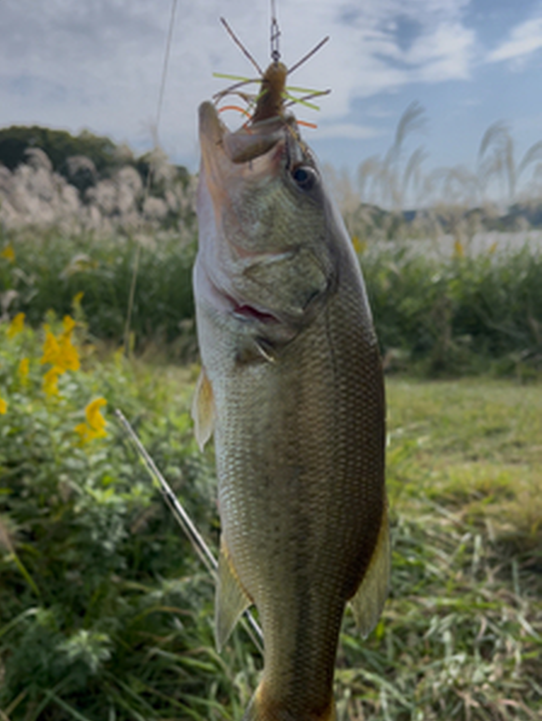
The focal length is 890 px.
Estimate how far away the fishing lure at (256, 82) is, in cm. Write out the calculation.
Endpoints: (213, 96), (328, 95)
Physical size ≈ 8.5 cm
Size in pixels = √((328 - 213)² + (96 - 95)²) = 115 px
Distance from the camera = focal length × physical size / size in pixels = 890 × 8.5 / 115 = 65.8 cm
